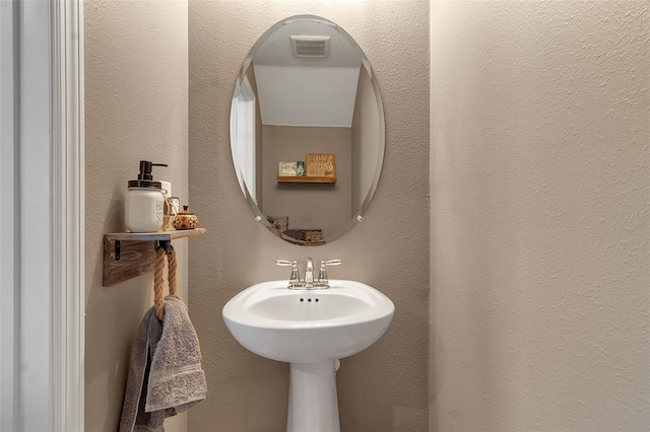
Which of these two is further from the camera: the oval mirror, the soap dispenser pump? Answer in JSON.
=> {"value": "oval mirror"}
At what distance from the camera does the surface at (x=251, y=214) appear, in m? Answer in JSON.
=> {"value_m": 1.76}
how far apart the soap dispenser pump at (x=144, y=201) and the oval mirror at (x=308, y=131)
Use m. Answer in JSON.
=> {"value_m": 0.81}
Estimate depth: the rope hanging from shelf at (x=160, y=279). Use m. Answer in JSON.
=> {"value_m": 1.23}
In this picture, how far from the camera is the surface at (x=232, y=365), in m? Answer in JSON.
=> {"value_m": 1.73}
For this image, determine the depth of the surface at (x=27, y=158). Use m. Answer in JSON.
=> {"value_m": 0.92}
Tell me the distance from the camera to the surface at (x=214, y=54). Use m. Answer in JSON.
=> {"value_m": 1.75}
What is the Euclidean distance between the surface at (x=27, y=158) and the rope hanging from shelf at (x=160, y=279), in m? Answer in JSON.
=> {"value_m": 0.45}
